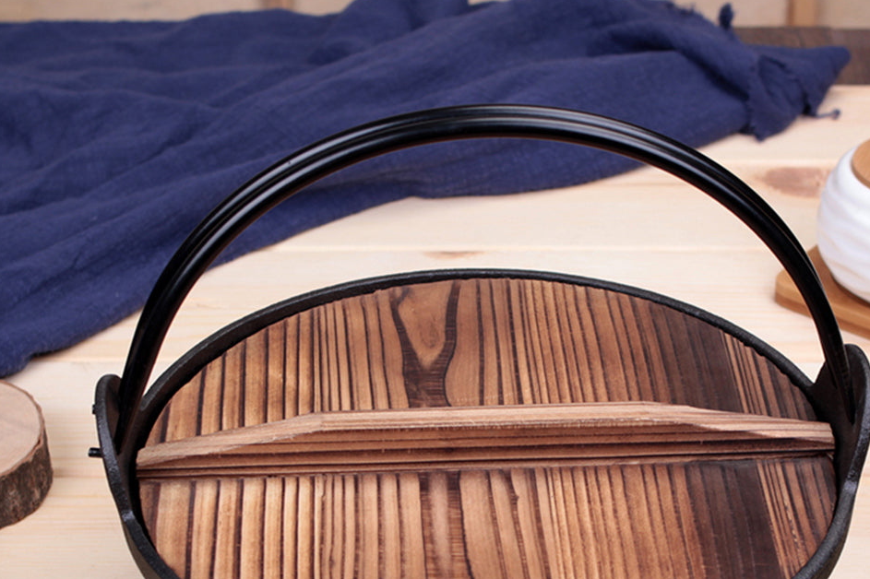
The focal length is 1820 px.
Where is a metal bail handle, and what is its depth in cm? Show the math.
Pixel: (453, 130)
Edges: (189, 234), (757, 194)
Span in pixels = √((757 − 189)² + (234 − 194)²) = 569 px
Real span ≈ 19.3 cm
Distance = focal length × real span / span in pixels = 1820 × 19.3 / 569 = 61.7 cm
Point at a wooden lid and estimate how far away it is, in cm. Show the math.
Pixel: (486, 478)
Edges: (142, 478), (830, 473)
Span in pixels = √((830 − 142)² + (478 − 473)²) = 688 px
Real span ≈ 25.4 cm
Distance = focal length × real span / span in pixels = 1820 × 25.4 / 688 = 67.2 cm
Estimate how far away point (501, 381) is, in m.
0.722
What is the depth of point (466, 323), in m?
0.754
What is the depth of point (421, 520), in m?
0.654
